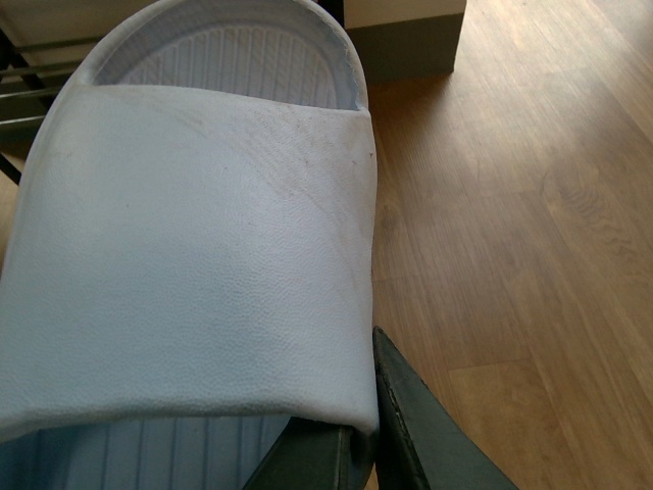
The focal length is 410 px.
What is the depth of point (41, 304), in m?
0.07
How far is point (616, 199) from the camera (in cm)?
62.6
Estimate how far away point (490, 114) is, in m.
0.74
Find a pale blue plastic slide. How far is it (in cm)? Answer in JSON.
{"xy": [194, 265], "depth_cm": 6.9}
